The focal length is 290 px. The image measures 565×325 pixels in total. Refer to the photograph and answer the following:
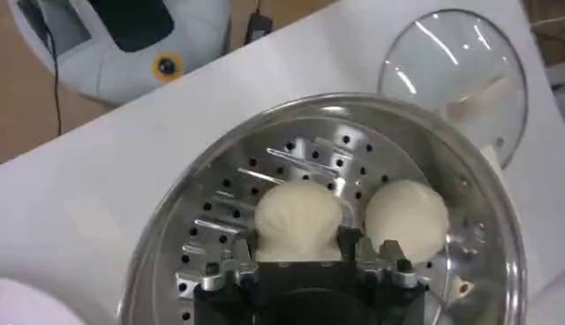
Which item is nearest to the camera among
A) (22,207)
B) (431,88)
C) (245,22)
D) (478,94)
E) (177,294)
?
(177,294)

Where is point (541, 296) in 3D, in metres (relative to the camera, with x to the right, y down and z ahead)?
(0.462, 0.232, 0.512)

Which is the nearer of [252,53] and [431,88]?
[252,53]

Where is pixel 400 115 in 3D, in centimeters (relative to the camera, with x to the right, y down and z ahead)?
(8.0, -3.5, 19.7)

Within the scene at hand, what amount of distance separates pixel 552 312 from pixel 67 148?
2.539 feet

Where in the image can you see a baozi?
(298, 221)

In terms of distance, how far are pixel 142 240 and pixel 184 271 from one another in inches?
3.35

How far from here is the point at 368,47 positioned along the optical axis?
44.6cm

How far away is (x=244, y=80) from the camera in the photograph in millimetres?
398

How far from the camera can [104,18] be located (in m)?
0.765

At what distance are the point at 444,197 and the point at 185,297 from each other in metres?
0.248

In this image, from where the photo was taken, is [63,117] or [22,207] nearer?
[22,207]

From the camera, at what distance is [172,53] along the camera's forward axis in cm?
83.1

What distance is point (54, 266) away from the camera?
1.114 ft

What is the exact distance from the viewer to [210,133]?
1.263ft

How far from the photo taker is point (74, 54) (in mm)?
798

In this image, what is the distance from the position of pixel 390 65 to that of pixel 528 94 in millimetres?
289

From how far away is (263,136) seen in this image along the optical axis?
24.5 cm
